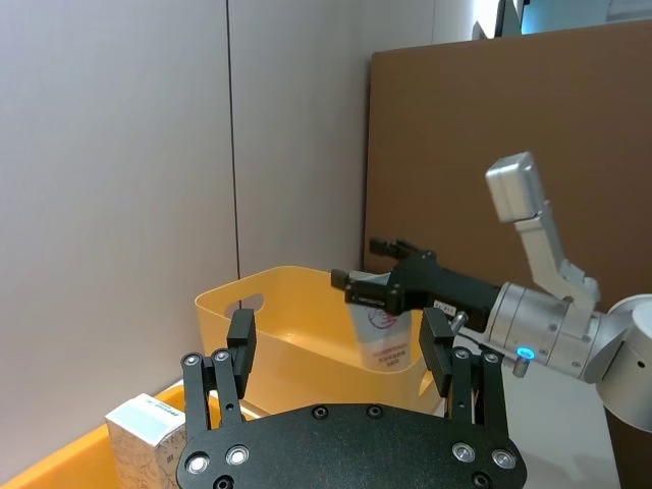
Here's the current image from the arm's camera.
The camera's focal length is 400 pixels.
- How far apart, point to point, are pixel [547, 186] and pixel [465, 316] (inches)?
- ~20.8 in
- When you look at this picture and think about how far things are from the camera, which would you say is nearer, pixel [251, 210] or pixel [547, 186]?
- Pixel [251, 210]
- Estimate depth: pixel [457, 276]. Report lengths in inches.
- ~14.6 in
